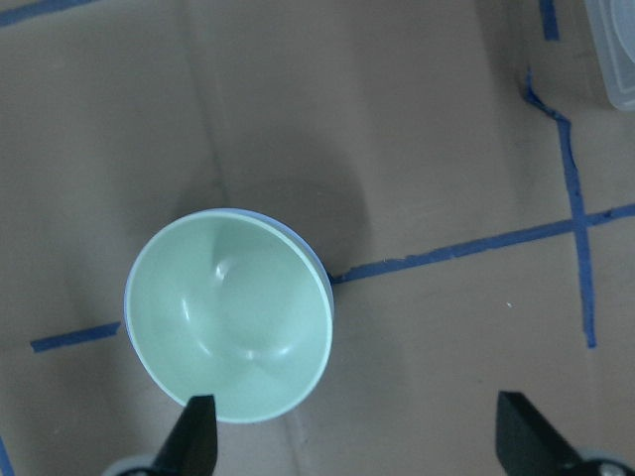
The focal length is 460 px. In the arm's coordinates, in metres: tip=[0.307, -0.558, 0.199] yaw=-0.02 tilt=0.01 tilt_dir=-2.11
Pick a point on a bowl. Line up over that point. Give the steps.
Bowl: pixel (228, 301)
Going straight down, the gripper lands at: (338, 288)
Offset right in the image ≈ -0.083 m
Offset up in the image ≈ -0.008 m
Image right, in the arm's axes = (cos(yaw), sin(yaw)) = (cos(-0.02), sin(-0.02)) = (1.000, -0.020)
Image up, in the arm's axes = (-sin(yaw), cos(yaw)) = (0.020, 1.000)
Move = offset right × image right + offset up × image up = -0.083 × (1.000, -0.020) + (-0.008) × (0.020, 1.000) = (-0.083, -0.006) m
New position = tip + move = (0.307, -0.558) + (-0.083, -0.006) = (0.224, -0.564) m
Length of the move = √((-0.083)² + (-0.006)²) = 0.083 m
Already lined up (within 0.02 m)? 0.083 ≥ 0.02, so no
